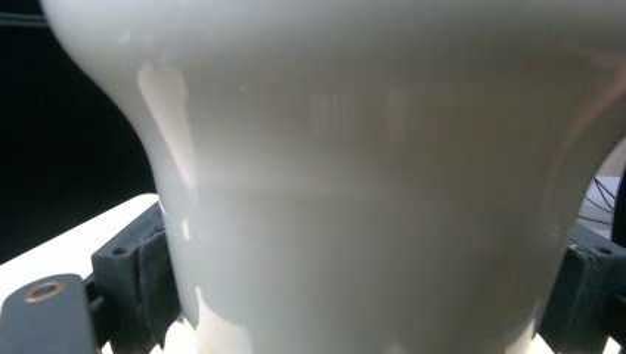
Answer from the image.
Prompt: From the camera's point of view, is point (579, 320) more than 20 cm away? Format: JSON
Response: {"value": false}

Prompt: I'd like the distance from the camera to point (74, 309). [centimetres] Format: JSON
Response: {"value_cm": 5.6}

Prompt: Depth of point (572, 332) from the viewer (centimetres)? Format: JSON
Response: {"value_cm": 6.7}

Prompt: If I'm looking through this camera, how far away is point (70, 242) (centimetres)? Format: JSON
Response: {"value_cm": 53.5}

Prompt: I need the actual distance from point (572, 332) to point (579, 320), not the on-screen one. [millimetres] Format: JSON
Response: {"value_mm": 3}

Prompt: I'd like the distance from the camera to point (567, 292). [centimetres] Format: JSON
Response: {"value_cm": 6.8}

